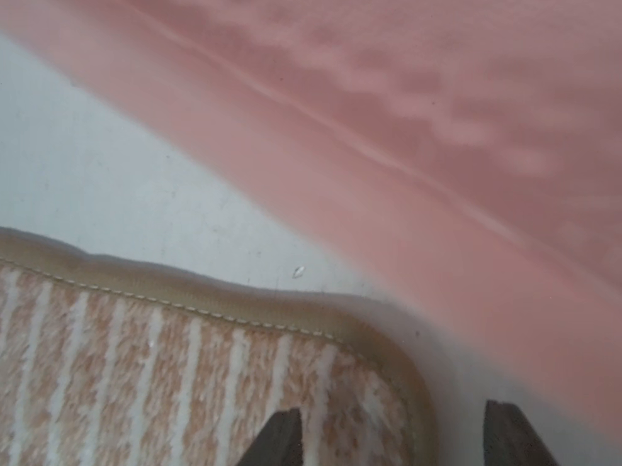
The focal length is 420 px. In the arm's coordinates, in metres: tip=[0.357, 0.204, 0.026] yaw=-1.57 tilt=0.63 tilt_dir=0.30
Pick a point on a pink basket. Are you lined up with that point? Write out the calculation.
Pink basket: pixel (539, 36)
Going straight down, the gripper lands at: (372, 396)
Gap right in the picture ~ 0.043 m
Gap up in the picture ~ 0.086 m
Picture right, in the arm's axes = (cos(yaw), sin(yaw)) = (cos(-1.57), sin(-1.57)) = (0.001, -1.000)
Picture up, in the arm's axes = (-sin(yaw), cos(yaw)) = (1.000, 0.001)
Move = gap right * picture right + gap up * picture up = 0.043 * (0.001, -1.000) + 0.086 * (1.000, 0.001) = (0.086, -0.043) m
Target = tip + move = (0.357, 0.204) + (0.086, -0.043) = (0.443, 0.161) m
Distance to move = sqrt(0.086**2 + (-0.043)**2) = 0.096 m
Lined up (within 0.02 m)? 0.096 >= 0.02, so no
